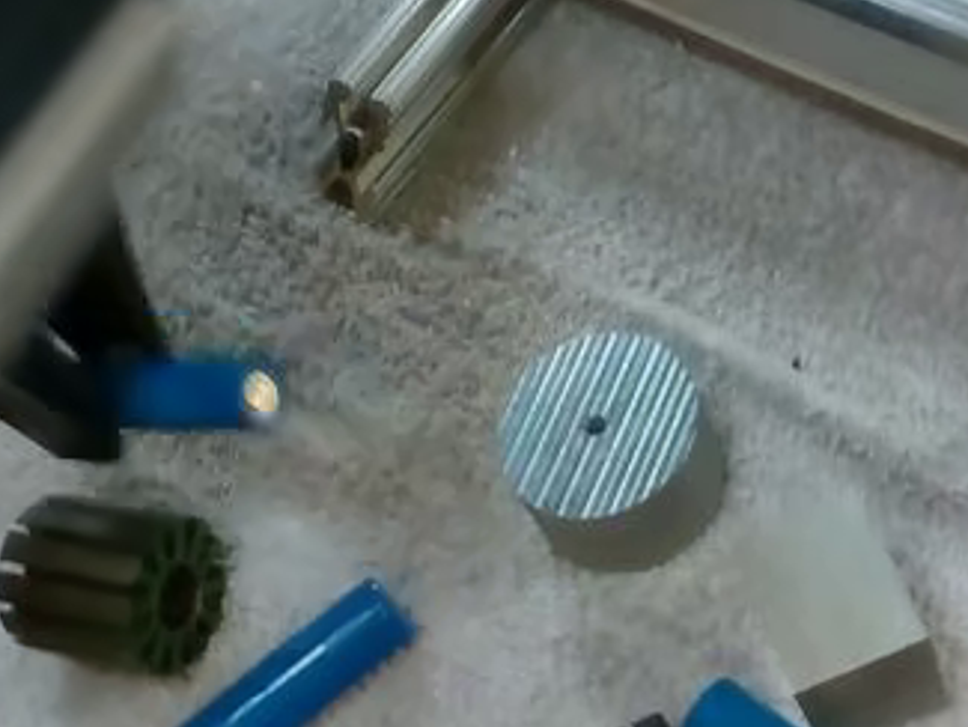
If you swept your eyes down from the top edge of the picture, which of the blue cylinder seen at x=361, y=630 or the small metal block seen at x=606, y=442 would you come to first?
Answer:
the small metal block
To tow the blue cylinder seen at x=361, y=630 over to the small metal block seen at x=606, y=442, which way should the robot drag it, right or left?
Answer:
right
